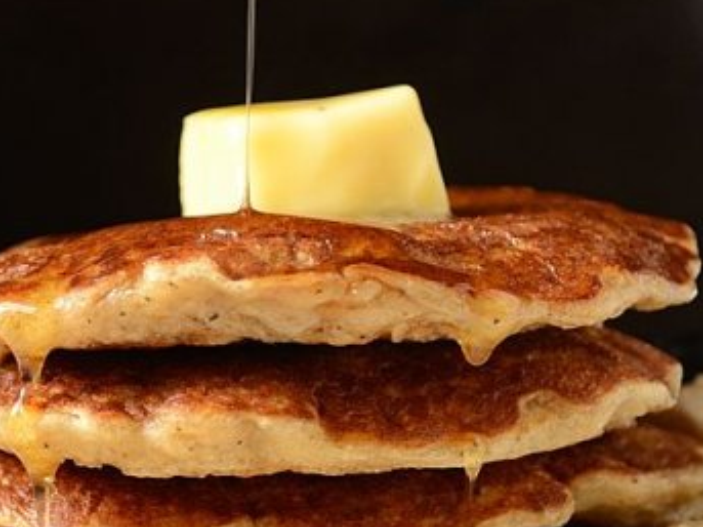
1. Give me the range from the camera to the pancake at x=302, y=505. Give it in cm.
About 39.1 centimeters
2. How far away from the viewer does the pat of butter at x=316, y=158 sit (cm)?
About 41.4 centimeters
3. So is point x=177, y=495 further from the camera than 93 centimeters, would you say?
No
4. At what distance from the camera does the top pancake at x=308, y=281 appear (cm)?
About 36.5 centimeters
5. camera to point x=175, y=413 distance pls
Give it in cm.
About 37.6 centimeters
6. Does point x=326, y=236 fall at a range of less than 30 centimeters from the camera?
No
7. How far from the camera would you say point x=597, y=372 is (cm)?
About 40.7 centimeters
